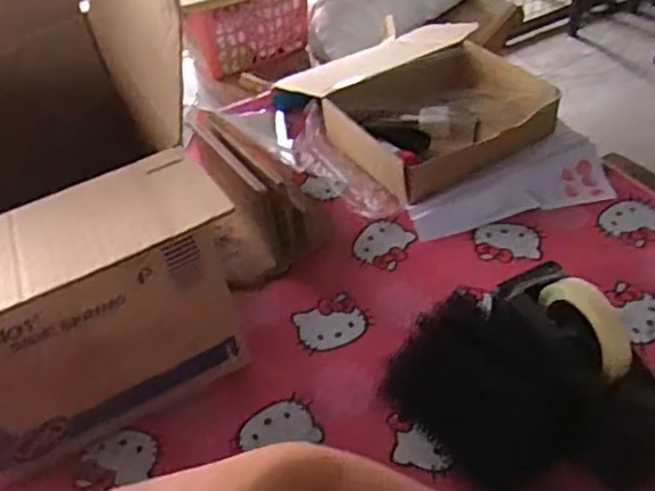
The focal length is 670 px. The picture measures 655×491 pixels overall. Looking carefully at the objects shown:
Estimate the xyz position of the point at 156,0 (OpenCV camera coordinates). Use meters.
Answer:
(-0.127, -0.182, 0.496)

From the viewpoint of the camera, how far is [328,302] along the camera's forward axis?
78.4cm

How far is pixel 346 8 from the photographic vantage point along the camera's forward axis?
184.2 centimetres

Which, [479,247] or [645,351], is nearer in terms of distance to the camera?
[645,351]

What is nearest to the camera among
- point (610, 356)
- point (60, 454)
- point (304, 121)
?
point (610, 356)

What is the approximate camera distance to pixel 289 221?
775 mm

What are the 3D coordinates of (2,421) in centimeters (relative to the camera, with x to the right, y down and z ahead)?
(-29.6, 16.0, 60.9)

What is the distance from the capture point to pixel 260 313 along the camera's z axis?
2.542 ft

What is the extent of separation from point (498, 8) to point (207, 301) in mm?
1333

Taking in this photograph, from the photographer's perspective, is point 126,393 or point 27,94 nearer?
point 126,393

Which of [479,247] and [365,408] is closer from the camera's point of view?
[365,408]

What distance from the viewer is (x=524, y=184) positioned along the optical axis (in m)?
0.869

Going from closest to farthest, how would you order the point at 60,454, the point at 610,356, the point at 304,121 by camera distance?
the point at 610,356 → the point at 60,454 → the point at 304,121

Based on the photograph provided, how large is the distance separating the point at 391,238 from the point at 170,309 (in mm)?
336

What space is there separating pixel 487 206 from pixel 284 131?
33.9 centimetres

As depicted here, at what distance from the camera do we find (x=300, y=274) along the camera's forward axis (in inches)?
32.25

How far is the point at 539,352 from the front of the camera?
622mm

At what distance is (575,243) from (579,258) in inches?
0.97

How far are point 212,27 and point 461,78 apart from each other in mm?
912

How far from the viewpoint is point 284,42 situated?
1.848 metres

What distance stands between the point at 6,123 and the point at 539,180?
0.651 meters

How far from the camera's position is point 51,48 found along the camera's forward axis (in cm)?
73.8

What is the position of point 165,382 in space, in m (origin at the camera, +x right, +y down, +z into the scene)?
(-0.166, 0.140, 0.683)
